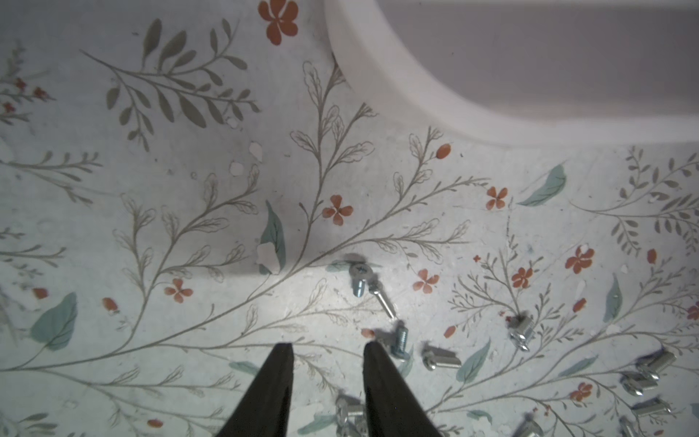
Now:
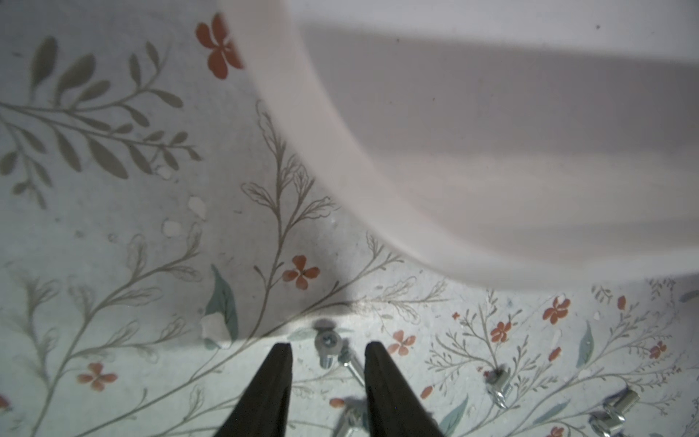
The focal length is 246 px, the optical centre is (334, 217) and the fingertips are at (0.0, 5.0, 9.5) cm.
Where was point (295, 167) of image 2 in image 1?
[333, 117]
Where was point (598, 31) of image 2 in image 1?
out of view
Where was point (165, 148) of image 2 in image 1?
[233, 102]
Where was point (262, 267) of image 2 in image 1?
[305, 204]
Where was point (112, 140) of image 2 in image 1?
[196, 96]
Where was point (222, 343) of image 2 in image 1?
[273, 269]
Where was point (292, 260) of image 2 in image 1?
[330, 199]
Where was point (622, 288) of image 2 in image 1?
[651, 241]
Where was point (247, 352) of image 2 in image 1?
[292, 279]
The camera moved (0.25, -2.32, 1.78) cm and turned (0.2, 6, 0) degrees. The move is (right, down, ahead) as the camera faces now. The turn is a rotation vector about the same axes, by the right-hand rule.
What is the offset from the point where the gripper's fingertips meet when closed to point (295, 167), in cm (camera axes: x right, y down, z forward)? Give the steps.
In image 1: (333, 117)
Lens distortion: small, but non-square pixels can throw off triangulation
Depth by eye ~ 8.8 cm
Right of the camera = (x - centre x) * depth / focal length = (295 - 334) * 8.8 / 246 = -1.4 cm
Down from the camera = (y - centre y) * depth / focal length = (167 - 217) * 8.8 / 246 = -1.8 cm
From the fingertips = (right, down, depth) - fingertips = (-1.4, -1.8, 8.8) - (0.0, 5.0, 9.5) = (-1.4, -6.8, -0.7) cm
Between the fingers? no
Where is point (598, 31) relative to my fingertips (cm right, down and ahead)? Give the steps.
In image 1: out of view, so can't triangulate
Depth by eye ~ 8.9 cm
Right of the camera ~ 9.6 cm
Down from the camera ~ -6.3 cm
From the fingertips = (right, down, depth) - fingertips = (9.6, -6.3, 8.9) - (0.0, 5.0, 9.5) = (9.6, -11.3, -0.6) cm
Between the fingers? no
